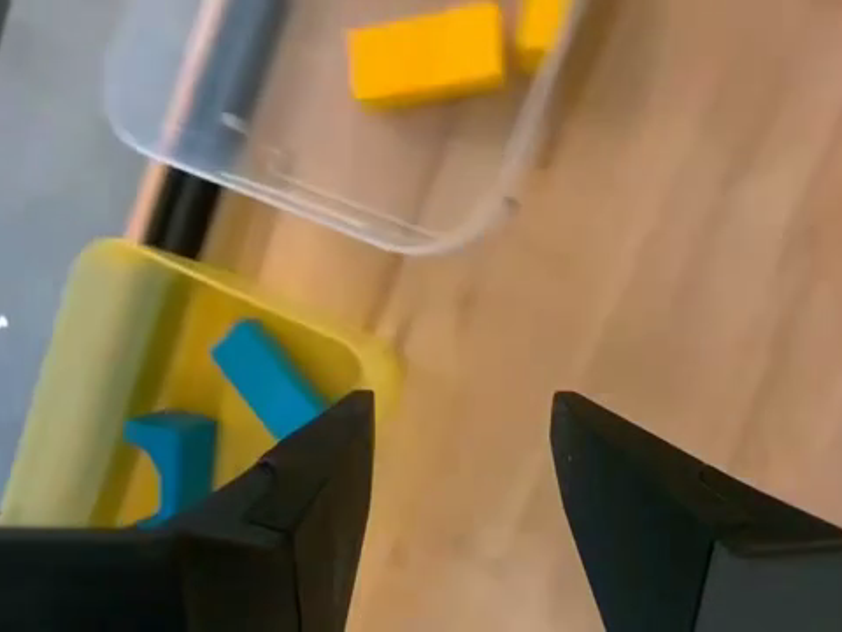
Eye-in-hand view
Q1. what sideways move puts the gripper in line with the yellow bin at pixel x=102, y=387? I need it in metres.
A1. 0.149 metres left, more or less.

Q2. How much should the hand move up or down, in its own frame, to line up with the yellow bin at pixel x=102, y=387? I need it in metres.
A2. Shift 0.055 metres down.

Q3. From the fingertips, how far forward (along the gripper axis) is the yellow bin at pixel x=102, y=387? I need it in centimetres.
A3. Looks like 12.3 centimetres.

